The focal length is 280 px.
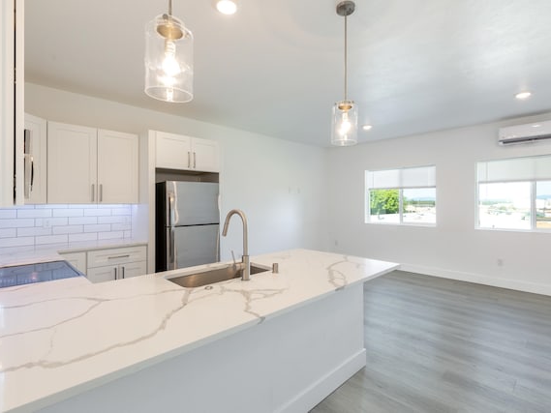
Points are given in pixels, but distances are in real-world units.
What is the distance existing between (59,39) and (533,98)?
4819 mm

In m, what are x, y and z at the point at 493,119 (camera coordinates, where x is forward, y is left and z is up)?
(4.10, -3.27, 1.31)

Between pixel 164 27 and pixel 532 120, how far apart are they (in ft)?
16.3

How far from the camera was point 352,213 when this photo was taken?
6.07 m

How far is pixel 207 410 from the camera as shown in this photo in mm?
1363

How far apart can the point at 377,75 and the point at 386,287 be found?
3055mm

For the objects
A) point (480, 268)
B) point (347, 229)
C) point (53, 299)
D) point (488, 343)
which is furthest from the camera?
point (347, 229)

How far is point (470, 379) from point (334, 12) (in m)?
2.82

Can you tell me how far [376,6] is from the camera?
69.8 inches

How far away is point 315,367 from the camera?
1.90 meters

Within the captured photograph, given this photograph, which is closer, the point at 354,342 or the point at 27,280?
the point at 27,280

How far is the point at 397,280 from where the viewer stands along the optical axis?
4637 millimetres

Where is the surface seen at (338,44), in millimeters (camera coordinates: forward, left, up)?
(2205, -498, 1277)

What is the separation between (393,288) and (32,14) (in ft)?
15.8

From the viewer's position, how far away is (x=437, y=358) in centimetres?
237

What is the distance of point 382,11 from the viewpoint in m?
1.82

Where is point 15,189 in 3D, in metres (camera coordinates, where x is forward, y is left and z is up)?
(1.04, 0.91, 0.06)

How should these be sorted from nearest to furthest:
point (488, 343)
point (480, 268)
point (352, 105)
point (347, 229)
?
point (352, 105)
point (488, 343)
point (480, 268)
point (347, 229)

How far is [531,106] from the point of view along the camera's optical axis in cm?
354

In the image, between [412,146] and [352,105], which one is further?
[412,146]

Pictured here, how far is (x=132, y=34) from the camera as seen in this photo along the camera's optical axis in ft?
7.15

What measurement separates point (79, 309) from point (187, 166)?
2.55m

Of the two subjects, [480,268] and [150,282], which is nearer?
[150,282]
